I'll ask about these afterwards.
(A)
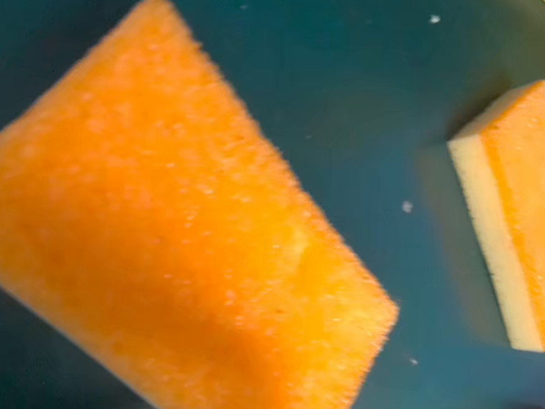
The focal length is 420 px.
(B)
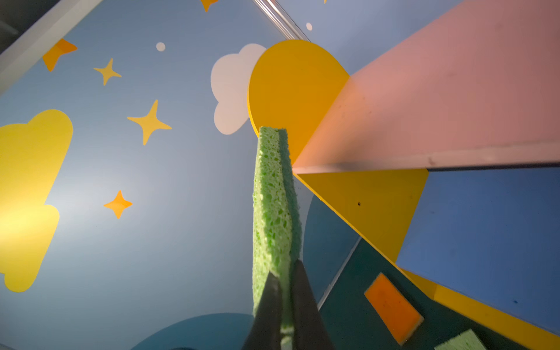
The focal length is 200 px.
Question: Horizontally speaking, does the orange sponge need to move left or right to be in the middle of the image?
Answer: left

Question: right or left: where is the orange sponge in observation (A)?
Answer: left

